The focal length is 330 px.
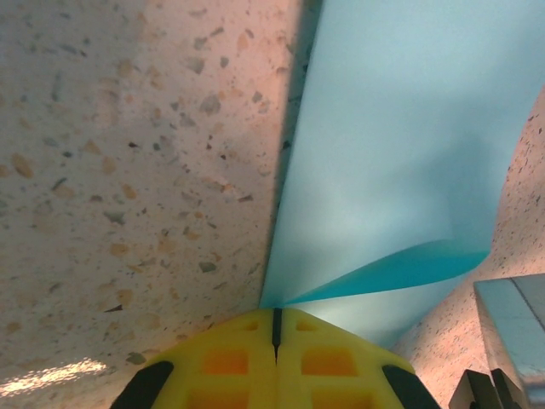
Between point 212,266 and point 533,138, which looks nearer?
point 212,266

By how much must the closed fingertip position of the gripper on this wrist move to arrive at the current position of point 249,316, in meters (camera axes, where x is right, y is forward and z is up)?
(-0.007, -0.010, 0.006)

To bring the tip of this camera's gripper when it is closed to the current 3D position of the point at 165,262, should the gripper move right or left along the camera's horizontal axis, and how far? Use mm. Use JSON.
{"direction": "left", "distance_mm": 23}

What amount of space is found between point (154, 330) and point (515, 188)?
155 mm

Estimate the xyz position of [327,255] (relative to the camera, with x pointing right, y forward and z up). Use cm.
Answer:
(1.5, 9.3, -1.4)

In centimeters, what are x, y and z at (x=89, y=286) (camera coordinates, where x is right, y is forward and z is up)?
(-3.4, 6.1, -1.5)

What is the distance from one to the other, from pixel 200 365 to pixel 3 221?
0.042 metres

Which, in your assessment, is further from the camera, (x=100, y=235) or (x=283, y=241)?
(x=283, y=241)

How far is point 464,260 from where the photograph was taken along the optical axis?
147 millimetres

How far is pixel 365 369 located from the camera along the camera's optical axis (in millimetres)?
61

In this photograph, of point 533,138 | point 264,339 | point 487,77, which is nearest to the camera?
point 264,339

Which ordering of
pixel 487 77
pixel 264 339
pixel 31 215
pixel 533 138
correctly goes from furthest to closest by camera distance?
pixel 533 138 → pixel 487 77 → pixel 264 339 → pixel 31 215

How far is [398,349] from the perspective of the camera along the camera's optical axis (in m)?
0.154

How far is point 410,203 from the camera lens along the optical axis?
0.104 metres

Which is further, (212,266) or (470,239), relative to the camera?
(470,239)

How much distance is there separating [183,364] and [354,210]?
5.6cm

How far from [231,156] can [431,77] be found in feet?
0.186

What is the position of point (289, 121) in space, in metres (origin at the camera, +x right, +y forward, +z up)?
(0.004, 0.068, 0.017)

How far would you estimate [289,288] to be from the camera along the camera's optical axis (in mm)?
91

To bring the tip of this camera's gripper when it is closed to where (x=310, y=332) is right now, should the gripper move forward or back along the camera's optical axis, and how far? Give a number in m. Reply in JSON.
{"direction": "back", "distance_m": 0.018}

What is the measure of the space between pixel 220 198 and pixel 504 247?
0.167 metres

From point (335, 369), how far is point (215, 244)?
0.120 ft

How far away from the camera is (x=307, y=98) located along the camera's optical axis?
68 millimetres

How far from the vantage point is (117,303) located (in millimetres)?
66

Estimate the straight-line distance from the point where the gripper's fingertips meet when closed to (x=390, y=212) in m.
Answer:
0.047

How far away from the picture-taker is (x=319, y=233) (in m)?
0.087

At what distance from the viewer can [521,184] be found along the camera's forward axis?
14.5cm
